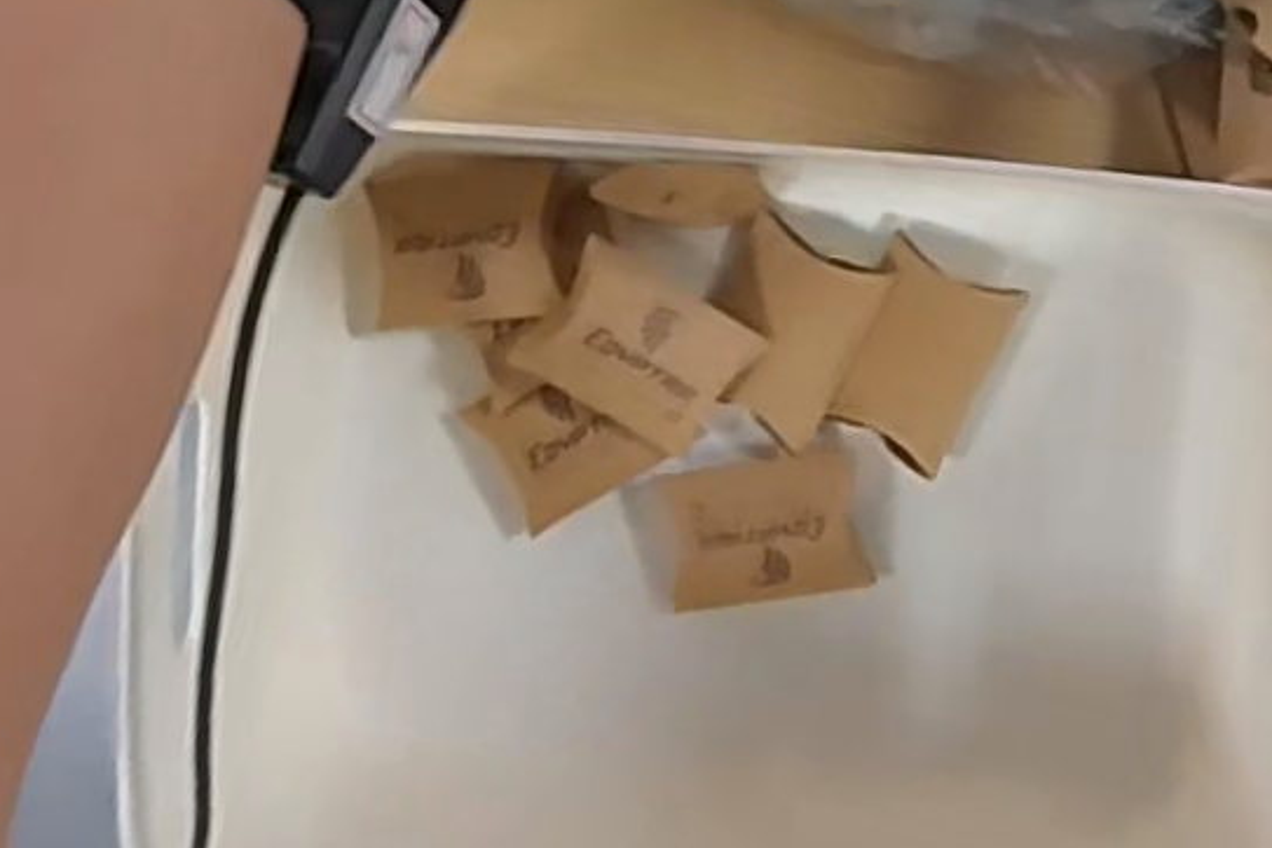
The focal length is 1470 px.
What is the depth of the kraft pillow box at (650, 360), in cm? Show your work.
Opposite edges: (524, 327), (692, 446)
Physical size ≈ 7.4 cm
Apparent size = √((692 − 524)² + (446 − 327)²) = 206 px
Distance from the camera = focal length × physical size / apparent size = 1470 × 7.4 / 206 = 52.8 cm
